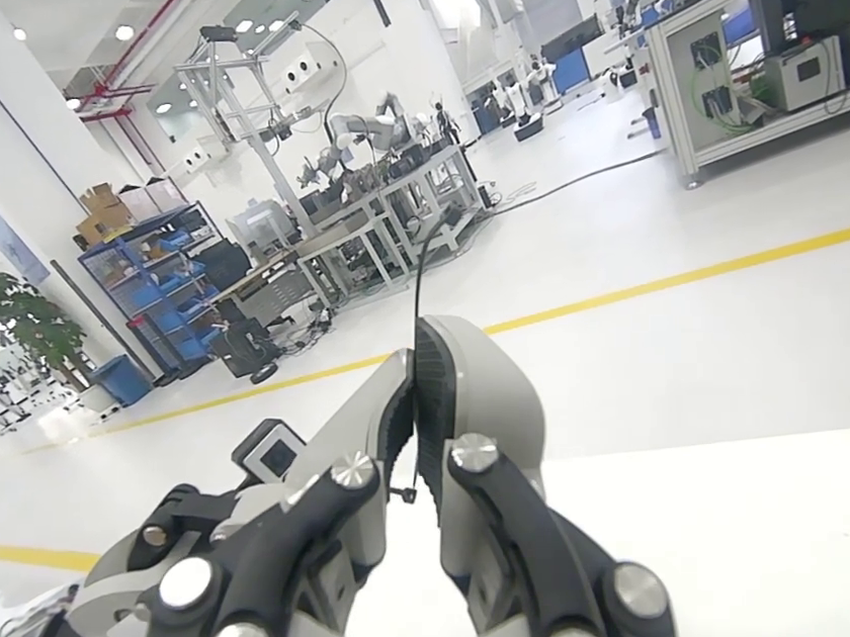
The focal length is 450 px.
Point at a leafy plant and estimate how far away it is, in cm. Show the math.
Position in the image: (6, 299)
Edges: (22, 346), (55, 304)
Size in the image = √((55 − 22)² + (346 − 304)²) = 53 px
Actual size ≈ 55.3 cm
Distance from the camera = focal length × actual size ÷ size in the image = 450 × 55.3 ÷ 53 = 469.5 cm
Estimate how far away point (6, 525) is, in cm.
345.1
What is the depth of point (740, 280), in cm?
177.4
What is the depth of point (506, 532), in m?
0.08
